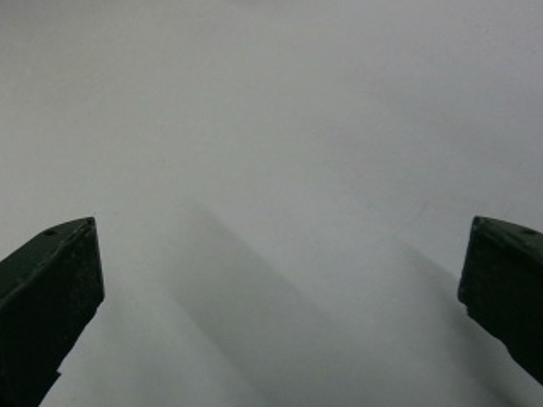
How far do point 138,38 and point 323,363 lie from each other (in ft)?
0.552

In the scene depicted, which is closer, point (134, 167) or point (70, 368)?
point (70, 368)

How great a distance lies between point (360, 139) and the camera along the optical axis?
13.7 cm

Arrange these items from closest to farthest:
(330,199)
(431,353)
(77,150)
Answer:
(431,353) → (330,199) → (77,150)

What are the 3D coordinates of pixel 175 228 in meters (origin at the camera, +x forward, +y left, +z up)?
(0.127, 0.034, -0.009)

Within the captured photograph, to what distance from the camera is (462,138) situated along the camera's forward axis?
0.436 feet

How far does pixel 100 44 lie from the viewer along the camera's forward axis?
17.9 cm

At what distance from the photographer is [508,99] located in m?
0.139

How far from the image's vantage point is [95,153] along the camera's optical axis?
147mm

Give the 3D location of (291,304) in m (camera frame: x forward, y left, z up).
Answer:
(0.112, -0.006, -0.030)

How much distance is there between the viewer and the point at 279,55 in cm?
16.2

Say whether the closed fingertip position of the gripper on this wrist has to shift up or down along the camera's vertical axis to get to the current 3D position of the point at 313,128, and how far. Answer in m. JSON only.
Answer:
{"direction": "up", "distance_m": 0.037}

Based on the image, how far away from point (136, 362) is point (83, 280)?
4.1 centimetres

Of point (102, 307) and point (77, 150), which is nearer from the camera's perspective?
point (102, 307)

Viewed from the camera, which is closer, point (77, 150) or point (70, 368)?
point (70, 368)

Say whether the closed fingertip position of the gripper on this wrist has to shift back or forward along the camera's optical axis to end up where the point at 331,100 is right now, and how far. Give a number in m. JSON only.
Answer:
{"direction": "forward", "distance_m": 0.034}

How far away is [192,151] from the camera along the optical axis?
142mm

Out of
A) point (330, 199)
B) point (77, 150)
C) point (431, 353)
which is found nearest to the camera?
point (431, 353)

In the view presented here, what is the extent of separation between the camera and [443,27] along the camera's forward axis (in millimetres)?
159

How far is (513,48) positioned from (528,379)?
0.120 meters

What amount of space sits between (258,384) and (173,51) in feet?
0.480

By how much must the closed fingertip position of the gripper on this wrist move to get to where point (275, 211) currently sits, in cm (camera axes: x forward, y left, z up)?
(1.4, -0.1, 0.6)

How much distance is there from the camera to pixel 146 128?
15.0cm

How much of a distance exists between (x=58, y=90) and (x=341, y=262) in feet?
0.495

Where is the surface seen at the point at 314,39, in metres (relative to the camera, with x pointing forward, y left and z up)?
(0.164, -0.019, 0.072)

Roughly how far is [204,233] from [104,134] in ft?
0.220

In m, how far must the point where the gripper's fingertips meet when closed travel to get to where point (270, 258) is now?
0.011
